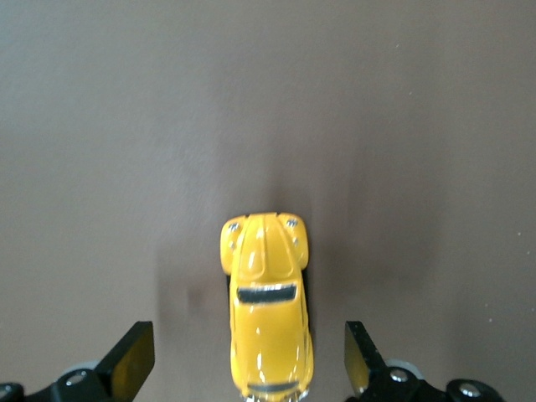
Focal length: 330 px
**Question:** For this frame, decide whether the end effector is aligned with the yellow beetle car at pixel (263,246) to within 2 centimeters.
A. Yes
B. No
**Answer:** B.

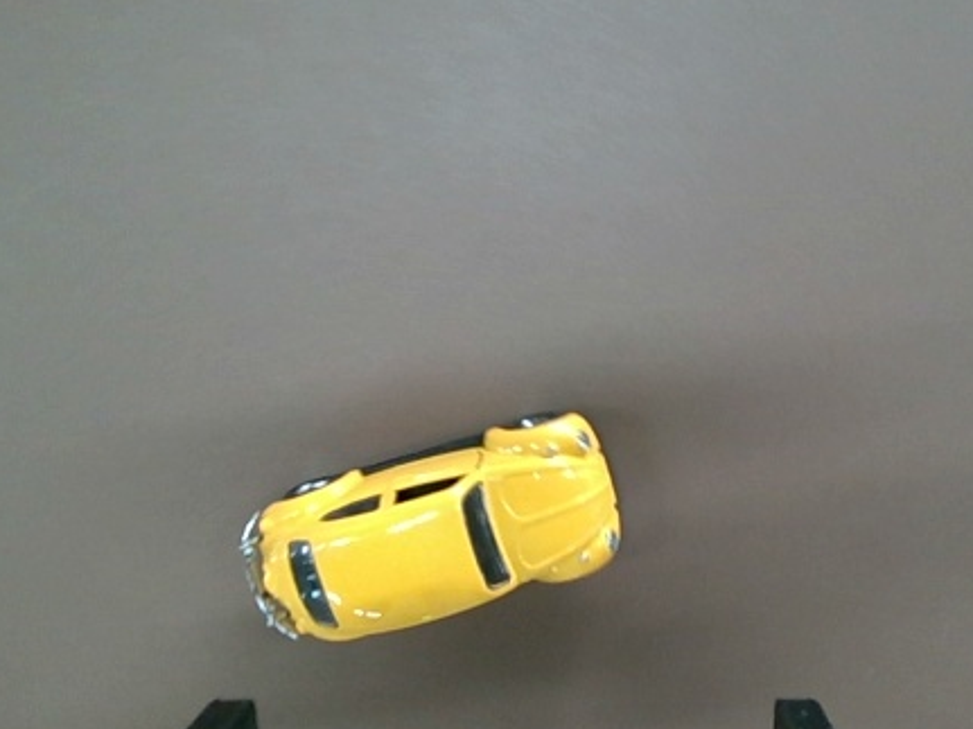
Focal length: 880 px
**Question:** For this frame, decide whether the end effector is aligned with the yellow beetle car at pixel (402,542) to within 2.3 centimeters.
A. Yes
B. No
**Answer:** B.

